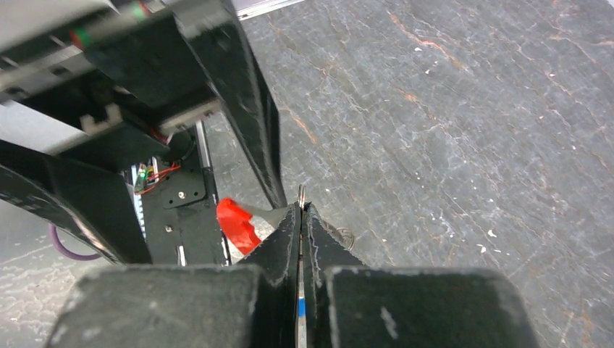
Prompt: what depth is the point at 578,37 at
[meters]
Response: About 0.498 m.

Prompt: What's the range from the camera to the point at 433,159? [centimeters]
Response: About 45.7 cm.

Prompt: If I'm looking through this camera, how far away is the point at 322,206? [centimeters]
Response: About 45.2 cm.

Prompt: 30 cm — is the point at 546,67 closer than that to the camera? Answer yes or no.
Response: No.

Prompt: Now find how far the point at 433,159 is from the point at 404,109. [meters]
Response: About 0.091 m.

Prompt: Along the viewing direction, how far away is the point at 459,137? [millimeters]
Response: About 464 mm.

